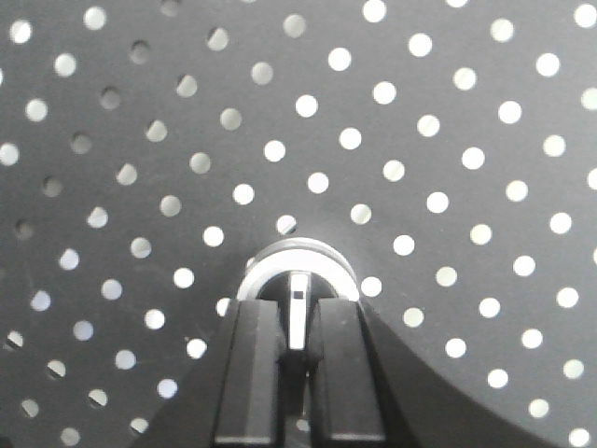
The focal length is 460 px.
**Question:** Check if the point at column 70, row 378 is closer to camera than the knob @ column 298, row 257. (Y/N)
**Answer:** N

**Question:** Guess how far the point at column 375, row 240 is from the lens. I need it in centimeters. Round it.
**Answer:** 15 cm, roughly.

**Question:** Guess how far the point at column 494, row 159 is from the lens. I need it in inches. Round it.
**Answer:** 6 in or so.

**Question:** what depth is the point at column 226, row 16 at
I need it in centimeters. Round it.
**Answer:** Maybe 14 cm.

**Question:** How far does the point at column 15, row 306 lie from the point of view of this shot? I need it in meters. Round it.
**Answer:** Around 0.15 m.

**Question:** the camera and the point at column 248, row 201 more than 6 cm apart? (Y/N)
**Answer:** Y

